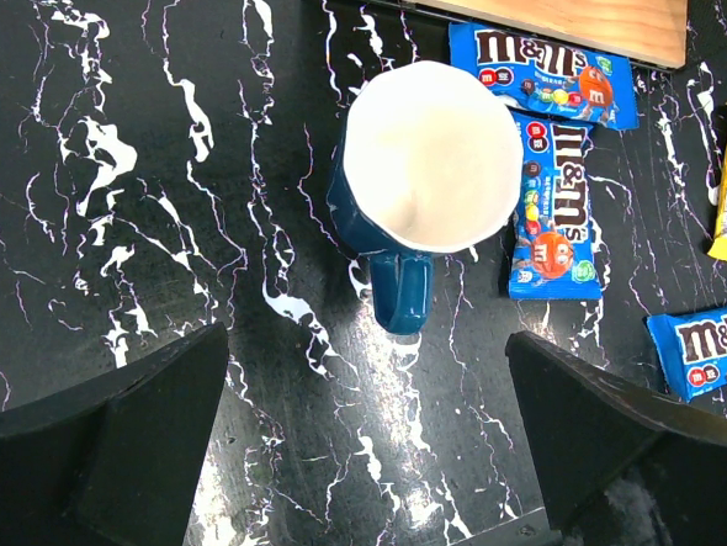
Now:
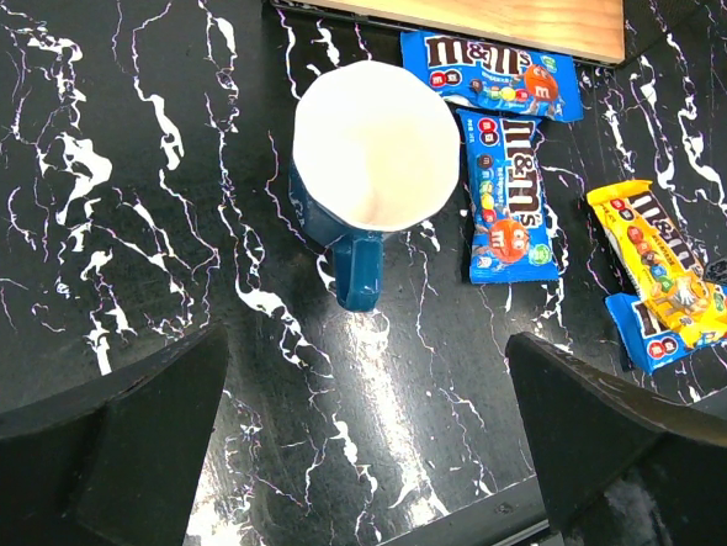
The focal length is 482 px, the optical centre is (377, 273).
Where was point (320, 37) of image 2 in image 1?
[364, 24]
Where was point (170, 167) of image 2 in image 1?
[199, 158]
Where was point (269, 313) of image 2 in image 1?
[296, 320]
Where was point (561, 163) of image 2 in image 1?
[608, 173]
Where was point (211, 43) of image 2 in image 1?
[247, 26]
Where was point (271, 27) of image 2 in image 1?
[312, 11]
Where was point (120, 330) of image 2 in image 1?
[140, 332]
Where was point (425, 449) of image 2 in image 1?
[451, 468]
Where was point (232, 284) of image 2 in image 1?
[259, 287]
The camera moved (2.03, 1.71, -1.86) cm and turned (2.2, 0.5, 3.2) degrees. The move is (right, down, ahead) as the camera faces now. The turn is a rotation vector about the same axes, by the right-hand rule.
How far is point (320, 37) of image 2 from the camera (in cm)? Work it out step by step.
Match in image 1: (364, 24)
Lens distortion: small
With the camera's turn undone = (364, 24) rotated by (-2.2, -0.5, -3.2) degrees = (347, 48)
Parallax in x = 347 - 320 = 27 px
Pixels from centre = 347 - 377 = -30 px
Depth = (focal length * move right - pixels from centre * move ahead) / parallax = (482 * 2.03 - (-30) * (-1.86)) / 27 = (978.46 - 55.8) / 27 = 922.66 / 27 = 34.2 cm
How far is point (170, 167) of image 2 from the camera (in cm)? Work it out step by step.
Match in image 1: (199, 158)
Lens distortion: small
With the camera's turn undone = (199, 158) rotated by (-2.2, -0.5, -3.2) degrees = (190, 187)
Parallax in x = 190 - 170 = 20 px
Pixels from centre = 190 - 377 = -187 px
Depth = (focal length * move right - pixels from centre * move ahead) / parallax = (482 * 2.03 - (-187) * (-1.86)) / 20 = (978.46 - 347.82) / 20 = 630.64 / 20 = 31.5 cm
